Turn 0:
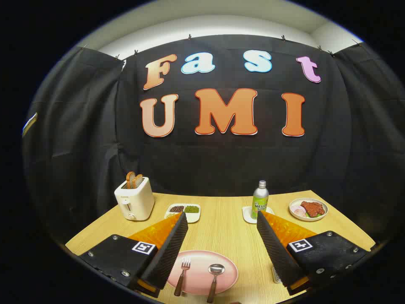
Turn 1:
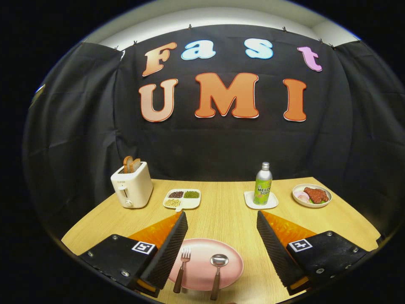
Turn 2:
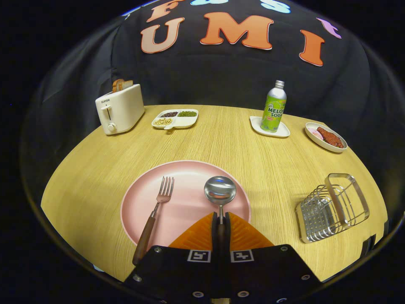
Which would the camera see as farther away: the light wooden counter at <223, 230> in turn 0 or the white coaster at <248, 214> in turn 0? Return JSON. {"answer": "white coaster"}
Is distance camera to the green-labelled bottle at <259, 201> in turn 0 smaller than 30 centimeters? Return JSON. {"answer": false}
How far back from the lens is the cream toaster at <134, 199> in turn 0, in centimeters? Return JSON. {"answer_cm": 46.3}
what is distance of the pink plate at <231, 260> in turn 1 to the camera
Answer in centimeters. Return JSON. {"answer_cm": 22.9}
